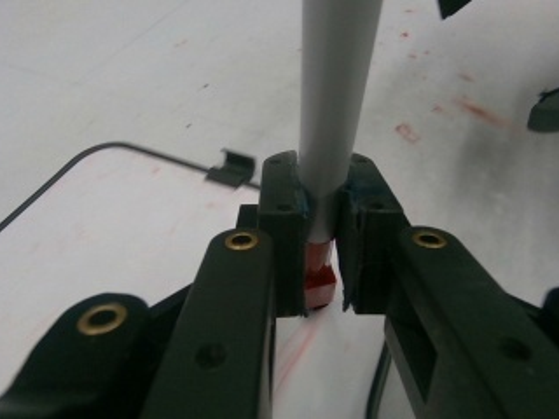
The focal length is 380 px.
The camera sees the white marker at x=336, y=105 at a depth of 7.5cm.
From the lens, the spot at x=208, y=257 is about 7.2cm away.
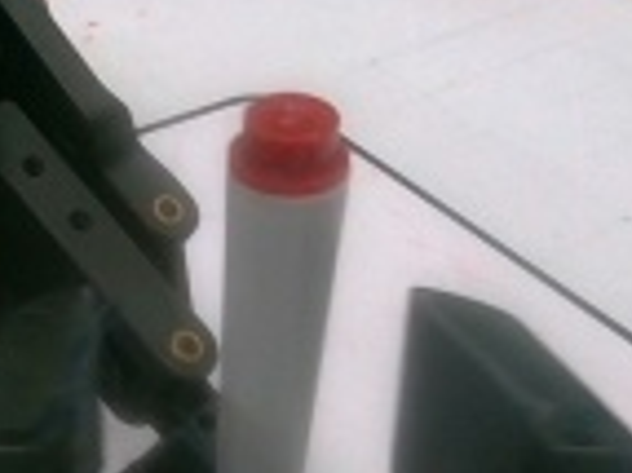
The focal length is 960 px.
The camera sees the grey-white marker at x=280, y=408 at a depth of 10.4cm.
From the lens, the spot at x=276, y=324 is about 8.3cm away.
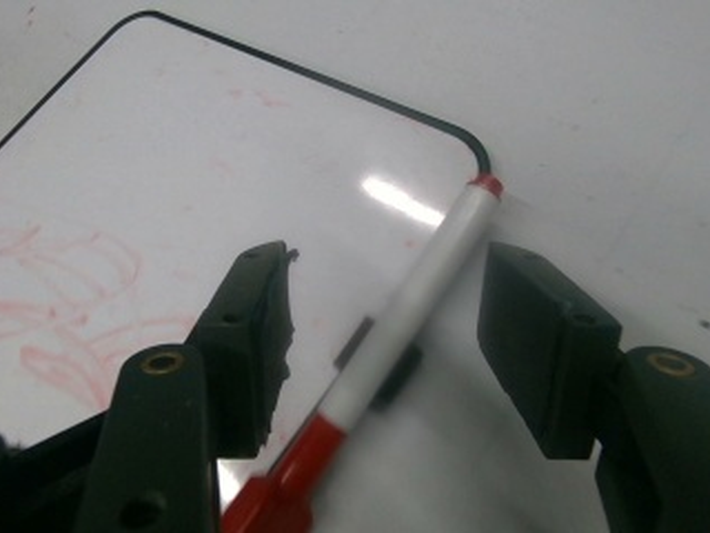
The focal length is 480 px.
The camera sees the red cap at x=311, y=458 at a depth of 12.2cm.
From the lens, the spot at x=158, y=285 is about 16.0cm away.
